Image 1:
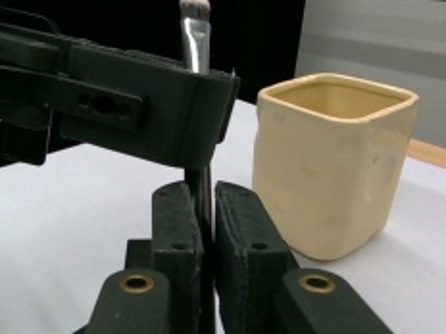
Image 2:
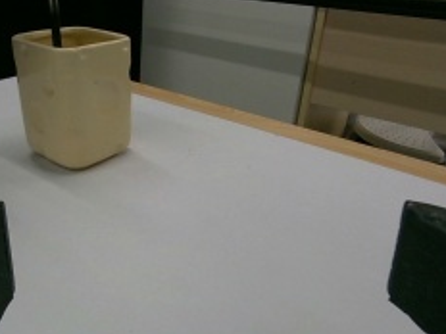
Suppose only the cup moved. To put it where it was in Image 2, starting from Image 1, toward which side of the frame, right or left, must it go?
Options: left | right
left
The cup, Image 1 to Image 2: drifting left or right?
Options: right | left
left
